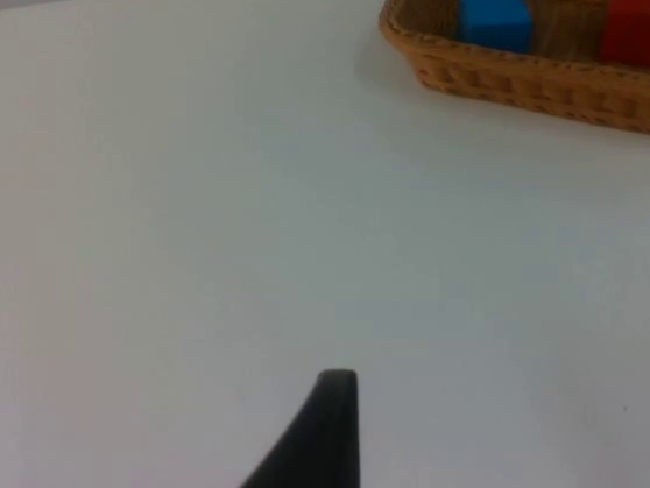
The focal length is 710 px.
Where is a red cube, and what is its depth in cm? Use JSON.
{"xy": [641, 9], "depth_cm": 55.8}
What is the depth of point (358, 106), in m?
0.595
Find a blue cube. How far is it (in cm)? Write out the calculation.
Pixel: (495, 21)
Edges: (458, 19), (531, 19)
Size in pixels = 531 - 458 = 73 px
Actual size ≈ 5.8 cm
Depth = focal length * actual size / size in pixels = 710 * 5.8 / 73 = 56.4 cm
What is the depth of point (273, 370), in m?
0.439
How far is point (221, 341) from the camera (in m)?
0.454
